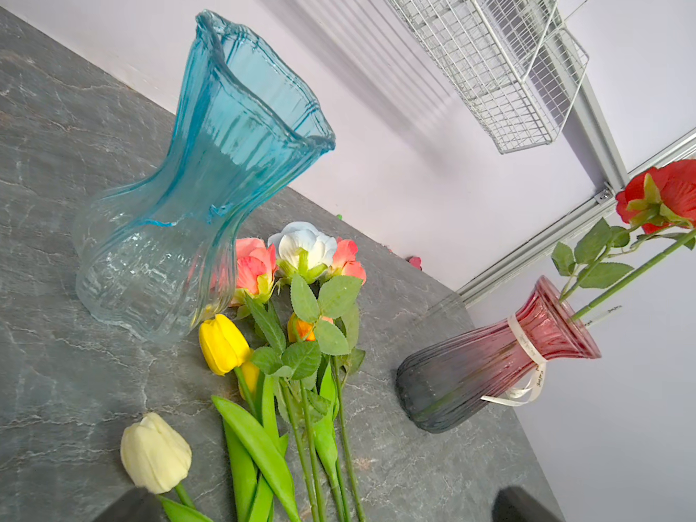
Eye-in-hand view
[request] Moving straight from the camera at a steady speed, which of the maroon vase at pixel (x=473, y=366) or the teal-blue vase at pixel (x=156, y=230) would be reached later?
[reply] The maroon vase.
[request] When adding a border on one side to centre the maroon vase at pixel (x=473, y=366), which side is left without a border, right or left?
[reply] Left.
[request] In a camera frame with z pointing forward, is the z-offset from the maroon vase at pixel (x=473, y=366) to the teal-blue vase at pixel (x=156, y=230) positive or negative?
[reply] Negative.
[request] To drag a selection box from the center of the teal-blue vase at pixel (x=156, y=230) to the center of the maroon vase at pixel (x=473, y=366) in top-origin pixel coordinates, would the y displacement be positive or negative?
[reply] Positive.
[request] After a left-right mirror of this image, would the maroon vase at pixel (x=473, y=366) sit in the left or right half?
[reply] Left.
